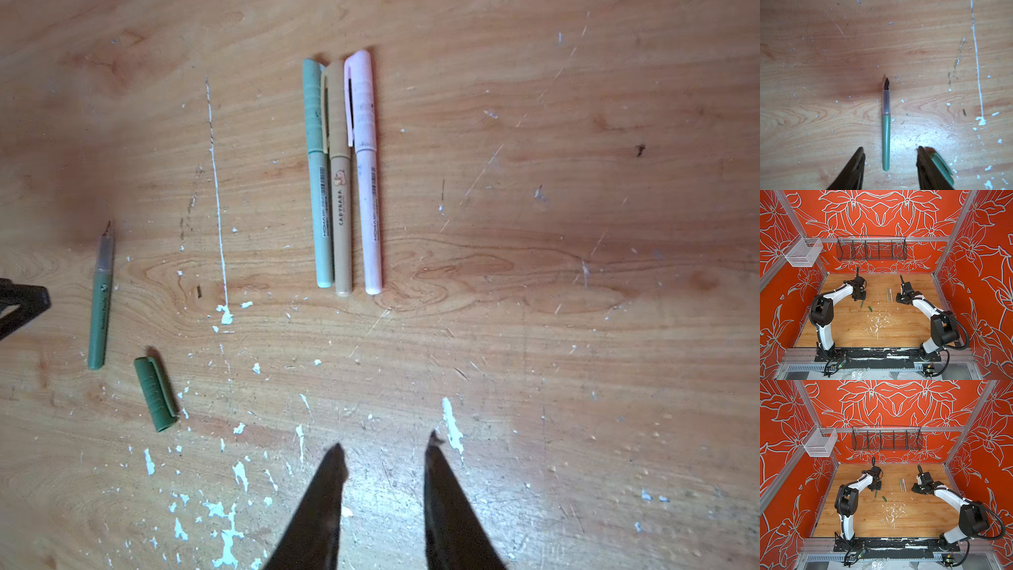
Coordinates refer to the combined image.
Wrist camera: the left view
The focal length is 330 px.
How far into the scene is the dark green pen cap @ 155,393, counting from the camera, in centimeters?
26.3 centimeters
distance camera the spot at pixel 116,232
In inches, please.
11.6 inches
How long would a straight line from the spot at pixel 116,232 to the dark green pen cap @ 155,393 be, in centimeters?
14.0 centimeters
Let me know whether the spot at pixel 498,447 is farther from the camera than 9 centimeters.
Yep
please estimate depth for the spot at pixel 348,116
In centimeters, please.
20.0 centimeters
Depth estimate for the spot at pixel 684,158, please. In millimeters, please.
149 millimeters
